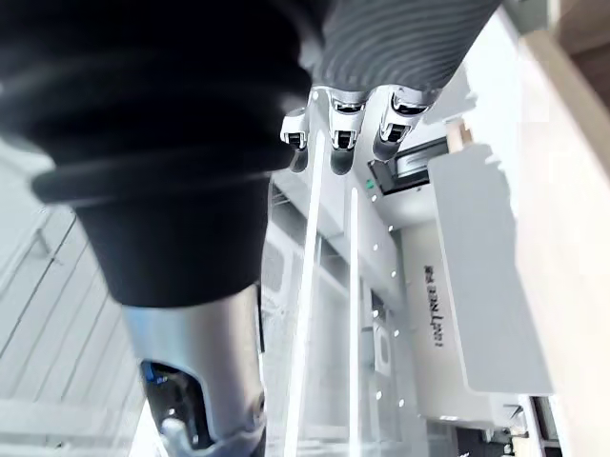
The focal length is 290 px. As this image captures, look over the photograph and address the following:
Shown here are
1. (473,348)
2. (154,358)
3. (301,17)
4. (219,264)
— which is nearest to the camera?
(301,17)

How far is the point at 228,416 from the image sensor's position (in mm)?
91

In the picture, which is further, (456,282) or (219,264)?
(456,282)

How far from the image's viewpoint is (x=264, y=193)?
0.111m

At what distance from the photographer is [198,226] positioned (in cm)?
10.1

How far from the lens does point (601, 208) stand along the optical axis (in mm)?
212

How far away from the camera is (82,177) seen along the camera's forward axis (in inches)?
2.48

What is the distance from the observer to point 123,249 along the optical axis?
0.324 feet

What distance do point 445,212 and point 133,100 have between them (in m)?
1.434

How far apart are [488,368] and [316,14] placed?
114.5cm

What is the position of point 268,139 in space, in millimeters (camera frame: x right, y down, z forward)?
(-7, -25, 73)

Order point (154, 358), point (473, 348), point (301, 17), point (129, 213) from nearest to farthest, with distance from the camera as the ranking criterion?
point (301, 17) → point (129, 213) → point (154, 358) → point (473, 348)

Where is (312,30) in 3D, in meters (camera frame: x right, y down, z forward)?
(0.004, -0.048, 0.066)

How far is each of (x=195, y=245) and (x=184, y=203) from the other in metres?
0.016

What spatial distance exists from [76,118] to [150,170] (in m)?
0.028

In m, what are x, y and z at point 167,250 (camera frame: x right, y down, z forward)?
(-0.046, 0.004, 0.103)

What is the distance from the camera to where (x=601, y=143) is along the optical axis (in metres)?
0.202

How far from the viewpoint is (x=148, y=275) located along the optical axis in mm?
114

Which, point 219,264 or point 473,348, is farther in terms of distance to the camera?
point 473,348

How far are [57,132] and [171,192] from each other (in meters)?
0.032

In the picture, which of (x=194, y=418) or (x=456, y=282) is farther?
(x=456, y=282)

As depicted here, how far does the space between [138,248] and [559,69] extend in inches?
14.02

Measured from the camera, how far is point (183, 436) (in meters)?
0.089
